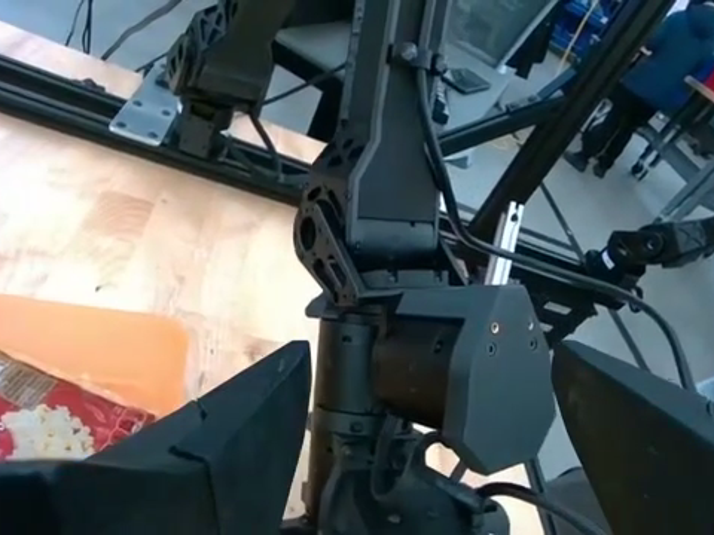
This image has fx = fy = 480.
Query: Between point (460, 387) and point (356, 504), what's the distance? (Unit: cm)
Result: 8.6 centimeters
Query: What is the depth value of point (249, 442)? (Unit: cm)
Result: 7.2 centimeters
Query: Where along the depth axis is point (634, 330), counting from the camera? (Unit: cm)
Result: 254.6 centimeters
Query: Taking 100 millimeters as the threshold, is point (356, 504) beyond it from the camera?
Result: Yes
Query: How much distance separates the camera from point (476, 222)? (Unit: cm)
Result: 62.7 centimeters
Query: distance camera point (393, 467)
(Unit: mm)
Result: 214 millimeters
